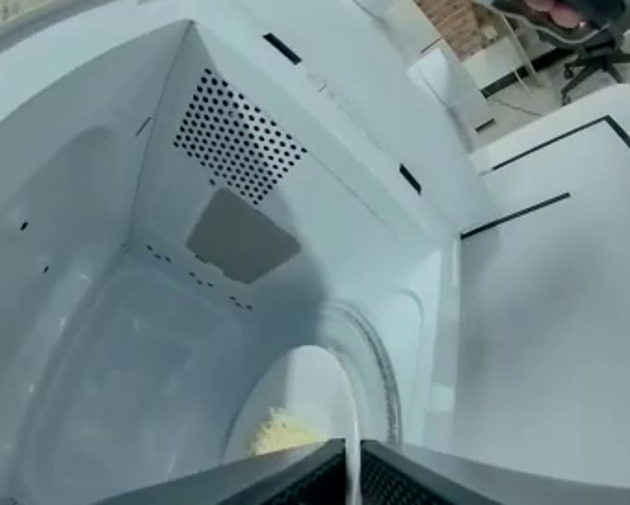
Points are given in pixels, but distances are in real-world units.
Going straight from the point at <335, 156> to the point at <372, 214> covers 41 mm.
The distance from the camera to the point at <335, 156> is 144 mm.
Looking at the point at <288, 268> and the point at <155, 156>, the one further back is the point at <288, 268>.
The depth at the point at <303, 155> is 147 mm.
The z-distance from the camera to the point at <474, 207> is 184 mm.
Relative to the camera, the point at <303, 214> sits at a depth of 181 mm.
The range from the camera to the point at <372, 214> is 165 mm.
